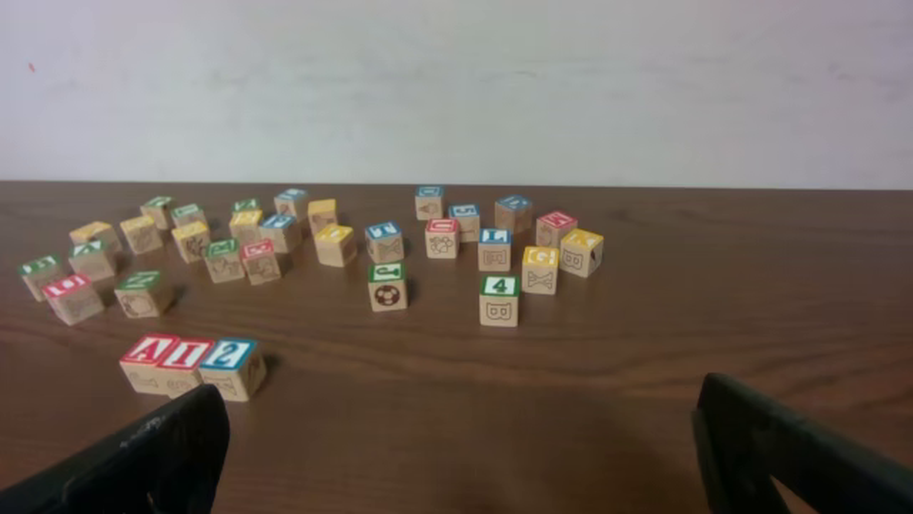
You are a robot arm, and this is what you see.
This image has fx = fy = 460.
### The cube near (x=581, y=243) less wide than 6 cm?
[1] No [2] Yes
2

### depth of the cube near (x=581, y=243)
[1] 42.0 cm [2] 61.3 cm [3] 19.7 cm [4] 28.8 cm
1

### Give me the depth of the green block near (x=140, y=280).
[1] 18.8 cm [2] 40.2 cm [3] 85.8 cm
2

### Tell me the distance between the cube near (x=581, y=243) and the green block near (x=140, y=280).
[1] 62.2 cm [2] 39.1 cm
2

